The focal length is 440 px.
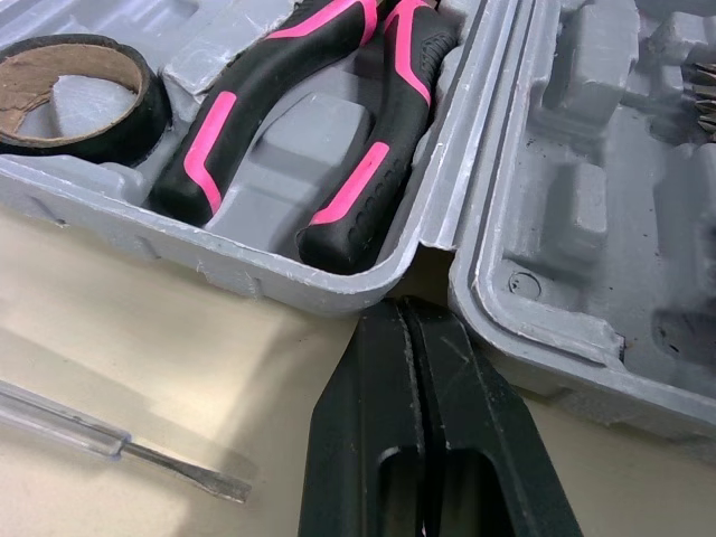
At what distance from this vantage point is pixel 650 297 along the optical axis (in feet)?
0.34

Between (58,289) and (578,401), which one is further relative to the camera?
(58,289)

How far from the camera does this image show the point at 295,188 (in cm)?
11.4

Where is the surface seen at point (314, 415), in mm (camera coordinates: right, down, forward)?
(-6, 22, 65)

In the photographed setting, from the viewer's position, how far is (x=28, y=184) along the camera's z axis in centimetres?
9.1

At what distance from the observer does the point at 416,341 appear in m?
0.07

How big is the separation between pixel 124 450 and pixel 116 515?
0.45 inches

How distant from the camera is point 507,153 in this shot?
9.6 centimetres

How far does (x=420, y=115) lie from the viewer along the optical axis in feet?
0.35

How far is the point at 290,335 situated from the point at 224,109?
5.6 cm

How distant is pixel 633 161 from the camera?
12.6 centimetres

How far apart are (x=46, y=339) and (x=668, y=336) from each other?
140 mm

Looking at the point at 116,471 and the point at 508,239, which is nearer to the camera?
the point at 116,471

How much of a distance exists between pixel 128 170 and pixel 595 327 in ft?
0.34

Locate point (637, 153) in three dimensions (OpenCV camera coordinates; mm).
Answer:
(81, -32, 128)

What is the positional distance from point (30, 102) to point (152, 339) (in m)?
0.07

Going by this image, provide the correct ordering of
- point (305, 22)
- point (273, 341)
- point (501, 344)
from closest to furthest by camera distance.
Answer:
point (501, 344), point (273, 341), point (305, 22)

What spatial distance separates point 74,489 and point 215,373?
3.3 centimetres

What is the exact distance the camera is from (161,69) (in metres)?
0.12

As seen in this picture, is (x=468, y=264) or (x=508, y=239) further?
(x=508, y=239)

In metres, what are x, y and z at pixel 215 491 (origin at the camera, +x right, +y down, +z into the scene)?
(-0.028, 0.044, 0.085)

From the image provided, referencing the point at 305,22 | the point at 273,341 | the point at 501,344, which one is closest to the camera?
the point at 501,344

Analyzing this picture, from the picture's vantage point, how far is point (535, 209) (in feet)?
0.37
